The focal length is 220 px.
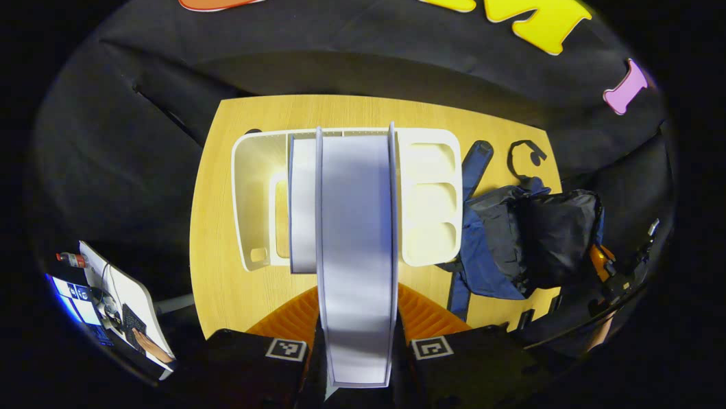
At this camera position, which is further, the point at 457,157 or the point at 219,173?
the point at 219,173

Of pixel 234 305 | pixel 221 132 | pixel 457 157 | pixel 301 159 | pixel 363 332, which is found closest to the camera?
pixel 363 332

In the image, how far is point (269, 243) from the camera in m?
0.404

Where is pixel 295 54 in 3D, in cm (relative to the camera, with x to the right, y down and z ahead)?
(-13.5, -33.9, 32.2)

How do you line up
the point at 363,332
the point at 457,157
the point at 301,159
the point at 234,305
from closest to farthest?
1. the point at 363,332
2. the point at 301,159
3. the point at 457,157
4. the point at 234,305

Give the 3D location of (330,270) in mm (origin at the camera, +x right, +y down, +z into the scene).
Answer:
(-16, 37, 102)

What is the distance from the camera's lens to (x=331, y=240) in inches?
4.07

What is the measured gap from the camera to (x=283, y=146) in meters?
0.305

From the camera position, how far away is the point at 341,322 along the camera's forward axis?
0.099 metres

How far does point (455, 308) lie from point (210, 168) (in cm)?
68.8

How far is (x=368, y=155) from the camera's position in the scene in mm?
108

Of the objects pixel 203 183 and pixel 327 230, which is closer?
pixel 327 230

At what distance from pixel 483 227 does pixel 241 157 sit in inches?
20.15

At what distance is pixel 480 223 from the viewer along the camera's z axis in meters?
0.448

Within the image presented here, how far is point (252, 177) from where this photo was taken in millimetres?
332

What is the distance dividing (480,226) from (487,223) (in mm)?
25

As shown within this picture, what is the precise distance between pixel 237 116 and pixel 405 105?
443mm

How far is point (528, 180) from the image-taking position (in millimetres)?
471

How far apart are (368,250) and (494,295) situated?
1.683ft

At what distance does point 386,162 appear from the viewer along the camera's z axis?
10.7cm

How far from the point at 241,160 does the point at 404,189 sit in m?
0.247

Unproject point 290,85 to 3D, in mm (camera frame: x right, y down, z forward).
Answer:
(-176, -323, 430)

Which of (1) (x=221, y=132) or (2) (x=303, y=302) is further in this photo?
(1) (x=221, y=132)
